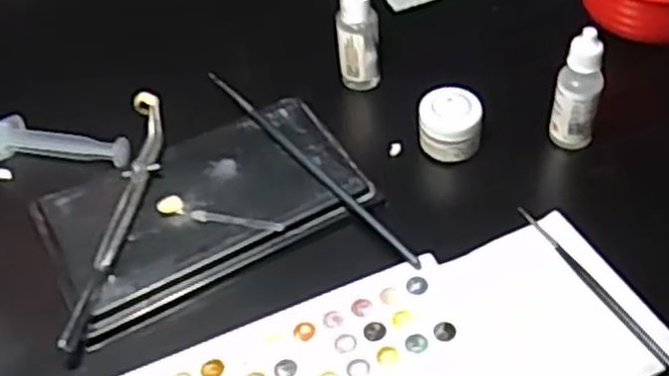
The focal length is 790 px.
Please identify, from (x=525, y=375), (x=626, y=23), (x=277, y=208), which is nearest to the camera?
(x=525, y=375)

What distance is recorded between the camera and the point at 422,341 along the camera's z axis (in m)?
0.341

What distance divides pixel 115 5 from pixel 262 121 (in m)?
0.241

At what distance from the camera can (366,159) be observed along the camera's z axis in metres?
0.483

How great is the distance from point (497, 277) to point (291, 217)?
10.4 centimetres

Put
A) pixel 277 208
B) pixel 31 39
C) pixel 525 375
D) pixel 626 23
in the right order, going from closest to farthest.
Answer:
pixel 525 375, pixel 277 208, pixel 626 23, pixel 31 39

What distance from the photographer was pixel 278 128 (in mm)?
431

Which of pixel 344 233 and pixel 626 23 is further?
pixel 626 23

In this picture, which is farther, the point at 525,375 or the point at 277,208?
the point at 277,208

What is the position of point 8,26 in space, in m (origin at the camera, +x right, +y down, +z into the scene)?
(-0.231, -0.115, 0.597)

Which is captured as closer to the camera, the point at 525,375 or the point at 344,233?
the point at 525,375

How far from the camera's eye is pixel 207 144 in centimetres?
43.2

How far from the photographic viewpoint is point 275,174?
410 millimetres

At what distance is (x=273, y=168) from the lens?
0.413m

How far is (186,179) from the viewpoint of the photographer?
412 millimetres

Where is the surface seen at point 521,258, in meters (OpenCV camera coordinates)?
(0.090, 0.034, 0.371)

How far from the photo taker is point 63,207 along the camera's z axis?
406 mm

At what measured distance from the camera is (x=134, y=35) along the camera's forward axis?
24.29 inches

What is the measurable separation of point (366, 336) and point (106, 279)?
123 mm

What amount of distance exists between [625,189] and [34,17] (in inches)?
17.32

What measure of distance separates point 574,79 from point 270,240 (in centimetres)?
17.5

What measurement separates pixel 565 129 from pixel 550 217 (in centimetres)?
5.6

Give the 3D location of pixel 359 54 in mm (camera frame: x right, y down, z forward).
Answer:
(14, -75, 450)
